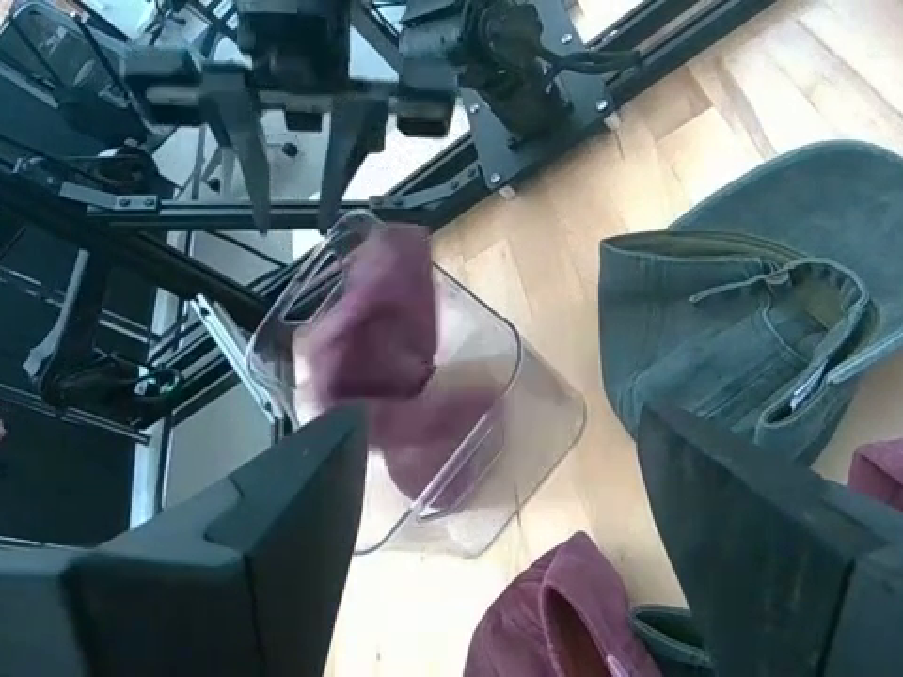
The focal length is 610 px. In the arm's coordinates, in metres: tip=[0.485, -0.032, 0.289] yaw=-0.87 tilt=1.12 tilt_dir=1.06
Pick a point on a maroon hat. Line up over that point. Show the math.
Maroon hat: pixel (554, 630)
Spot straight below the gripper: (813, 659)
Offset right in the image ≈ -0.096 m
Offset up in the image ≈ 0.012 m
Image right, in the arm's axes = (cos(yaw), sin(yaw)) = (cos(-0.87), sin(-0.87)) = (0.645, -0.764)
Image up, in the arm's axes = (-sin(yaw), cos(yaw)) = (0.764, 0.645)
Move = offset right × image right + offset up × image up = -0.096 × (0.645, -0.764) + 0.012 × (0.764, 0.645) = (-0.053, 0.081) m
New position = tip + move = (0.485, -0.032) + (-0.053, 0.081) = (0.432, 0.049) m
Distance to move = √((-0.053)² + 0.081²) = 0.097 m
Lined up before moving (within 0.02 m)? 0.097 ≥ 0.02, so no
